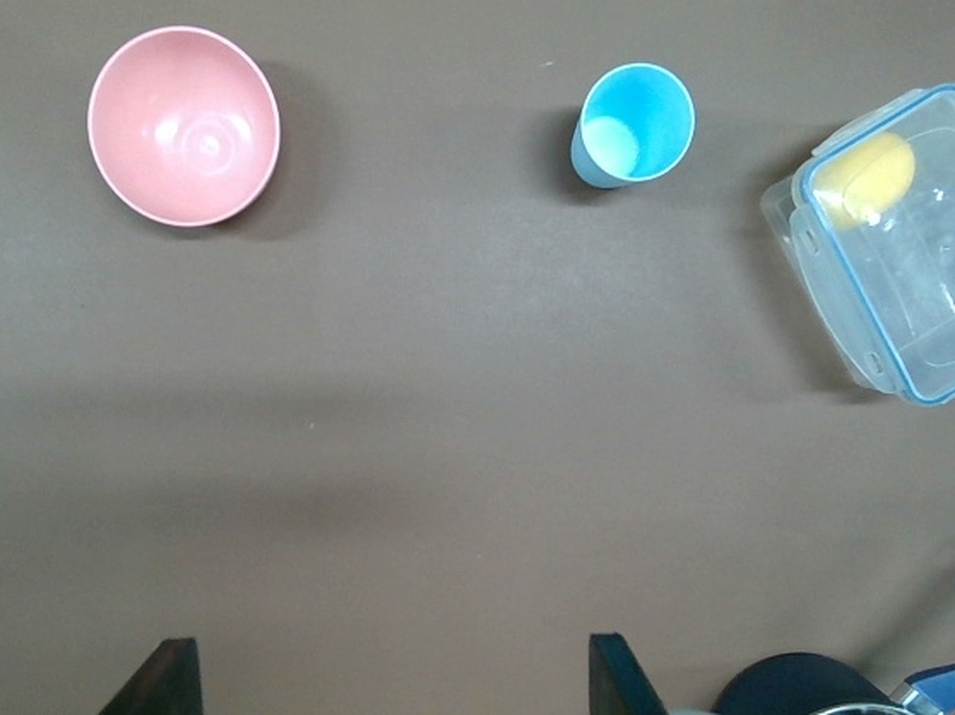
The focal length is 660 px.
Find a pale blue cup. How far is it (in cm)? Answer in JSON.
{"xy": [635, 125], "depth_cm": 50.6}
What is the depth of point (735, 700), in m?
0.561
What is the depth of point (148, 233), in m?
0.522
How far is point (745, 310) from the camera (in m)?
0.538
